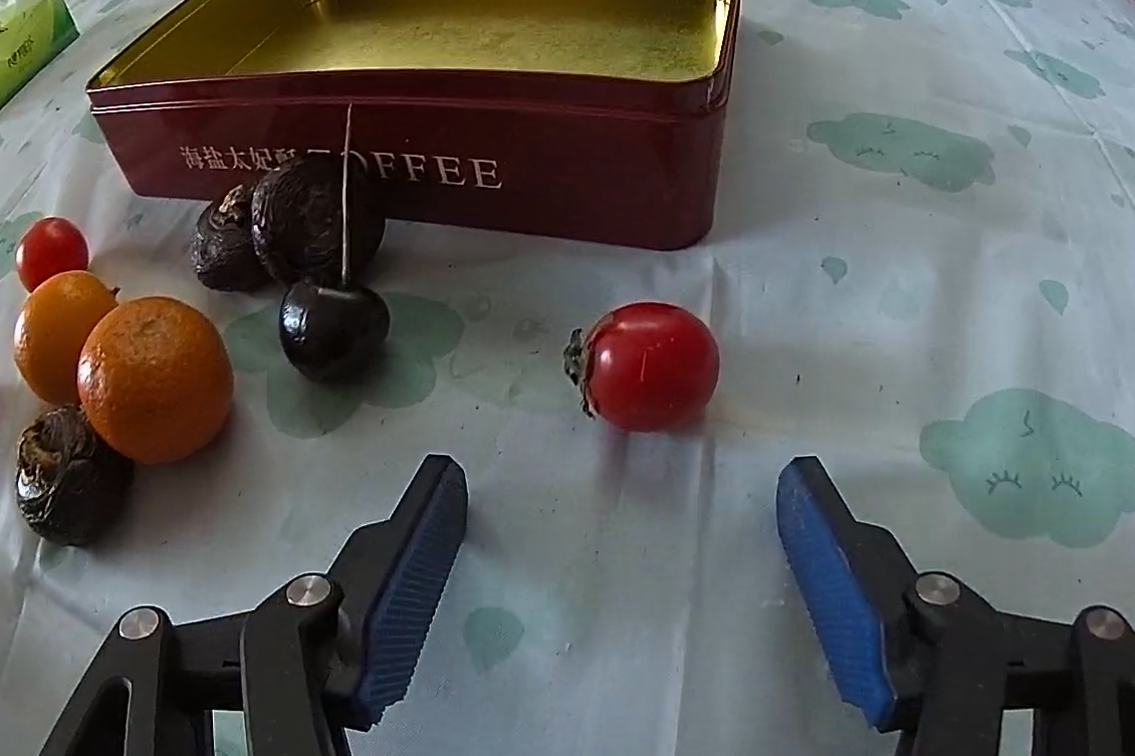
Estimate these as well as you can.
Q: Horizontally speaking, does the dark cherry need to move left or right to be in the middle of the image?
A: Right
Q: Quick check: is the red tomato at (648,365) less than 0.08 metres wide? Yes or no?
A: Yes
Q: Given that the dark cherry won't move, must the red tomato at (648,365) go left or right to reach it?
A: Left
